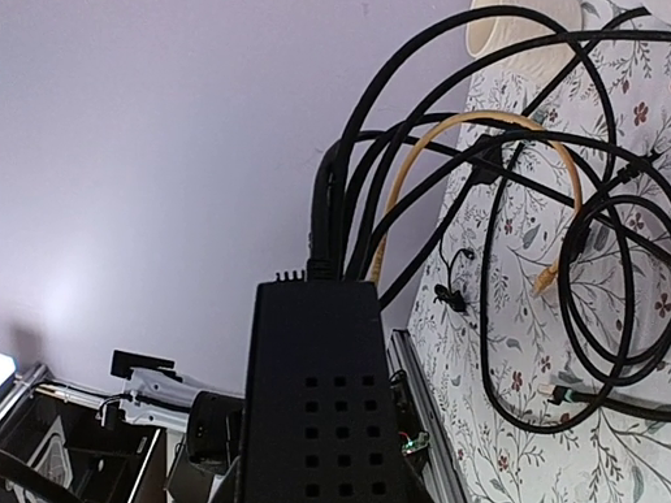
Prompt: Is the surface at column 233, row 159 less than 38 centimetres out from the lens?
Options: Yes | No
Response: No

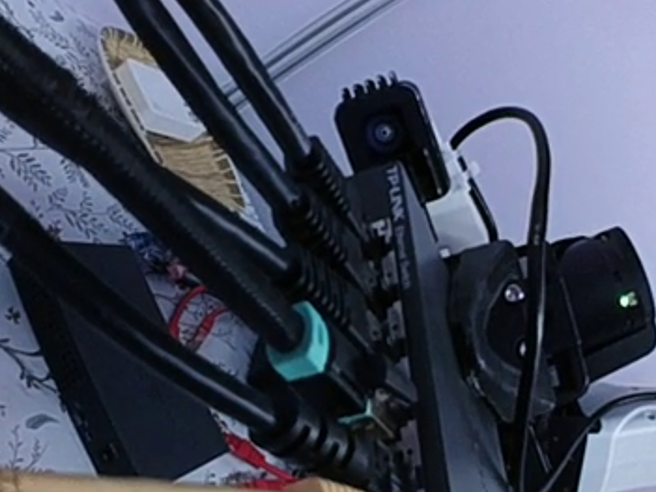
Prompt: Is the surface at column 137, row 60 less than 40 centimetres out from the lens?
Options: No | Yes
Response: No

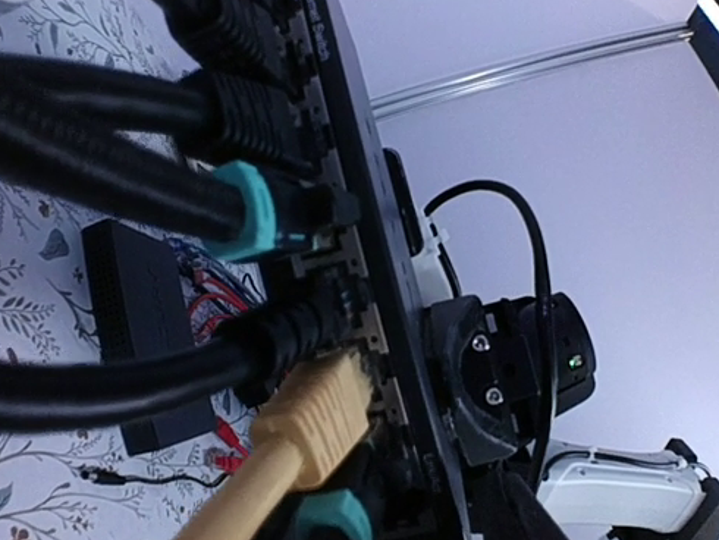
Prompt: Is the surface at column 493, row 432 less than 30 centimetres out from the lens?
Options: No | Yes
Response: Yes

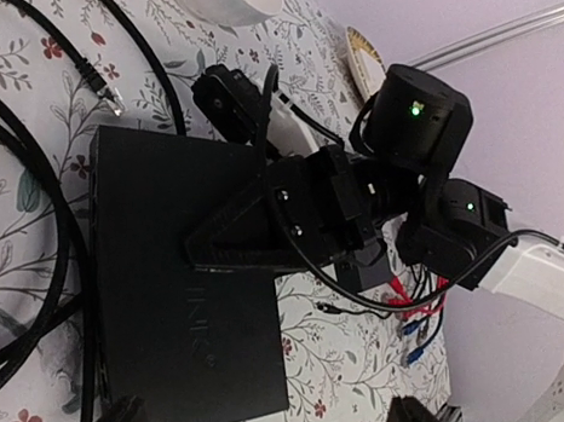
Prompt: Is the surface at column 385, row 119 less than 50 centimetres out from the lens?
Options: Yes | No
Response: Yes

